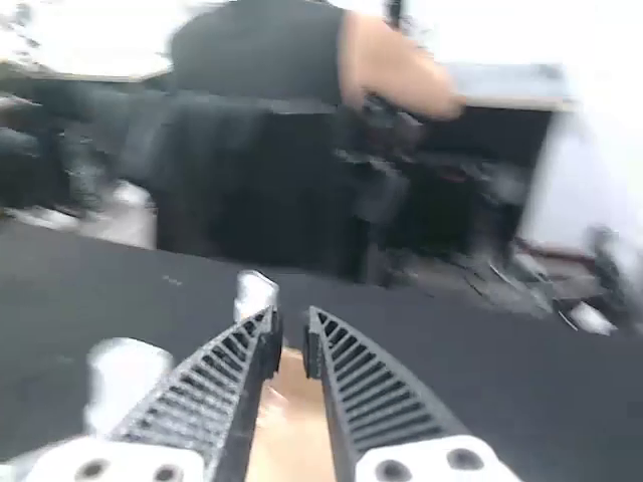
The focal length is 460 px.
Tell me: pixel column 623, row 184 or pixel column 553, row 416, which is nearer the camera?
Pixel column 553, row 416.
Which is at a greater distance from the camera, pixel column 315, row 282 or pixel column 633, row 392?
Pixel column 315, row 282.
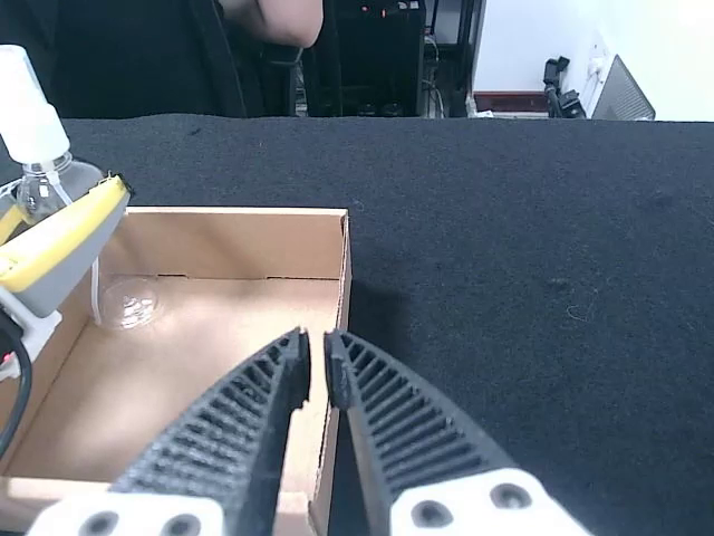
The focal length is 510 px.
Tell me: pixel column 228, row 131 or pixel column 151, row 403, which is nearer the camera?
Pixel column 151, row 403.
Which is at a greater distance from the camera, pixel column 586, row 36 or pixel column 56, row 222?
Pixel column 586, row 36.
